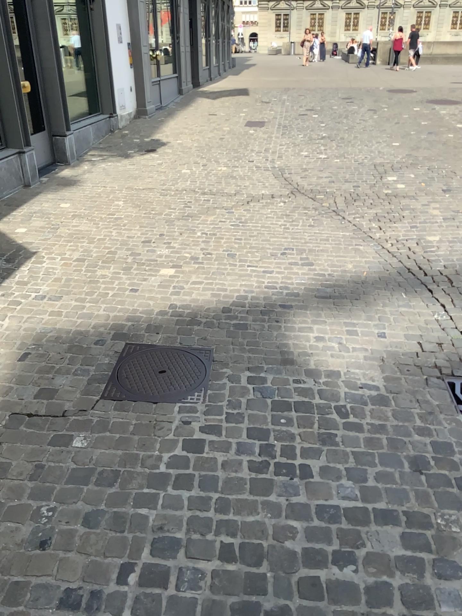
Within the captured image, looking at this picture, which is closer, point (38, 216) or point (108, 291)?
point (108, 291)

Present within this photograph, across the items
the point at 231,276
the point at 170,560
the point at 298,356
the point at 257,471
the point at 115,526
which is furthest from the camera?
the point at 231,276

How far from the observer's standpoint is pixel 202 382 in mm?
2611

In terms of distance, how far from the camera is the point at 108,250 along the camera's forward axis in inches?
165

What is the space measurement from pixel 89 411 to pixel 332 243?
2815mm

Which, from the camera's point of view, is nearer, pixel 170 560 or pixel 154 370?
pixel 170 560

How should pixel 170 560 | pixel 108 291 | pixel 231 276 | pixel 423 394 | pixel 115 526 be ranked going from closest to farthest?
pixel 170 560 < pixel 115 526 < pixel 423 394 < pixel 108 291 < pixel 231 276

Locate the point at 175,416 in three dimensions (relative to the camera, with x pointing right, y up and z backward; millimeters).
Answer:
(-252, -534, -2365)

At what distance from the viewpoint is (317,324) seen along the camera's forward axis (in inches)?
125

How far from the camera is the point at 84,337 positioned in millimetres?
2959

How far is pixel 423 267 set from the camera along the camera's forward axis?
4.07 metres

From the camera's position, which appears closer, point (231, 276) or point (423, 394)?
point (423, 394)

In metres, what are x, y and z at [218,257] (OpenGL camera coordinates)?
(-0.09, 0.35, -4.12)

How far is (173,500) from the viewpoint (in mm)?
1912

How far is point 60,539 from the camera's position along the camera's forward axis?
1750 mm

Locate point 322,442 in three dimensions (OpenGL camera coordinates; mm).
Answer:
(403, -618, -2223)

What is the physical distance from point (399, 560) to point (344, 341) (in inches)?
56.7

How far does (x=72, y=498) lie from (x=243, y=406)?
2.86ft

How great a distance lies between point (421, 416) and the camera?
94.5 inches

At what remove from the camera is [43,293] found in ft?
11.3

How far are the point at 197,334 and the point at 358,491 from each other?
138cm

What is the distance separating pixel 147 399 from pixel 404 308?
1888 millimetres

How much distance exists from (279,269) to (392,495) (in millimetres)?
2238
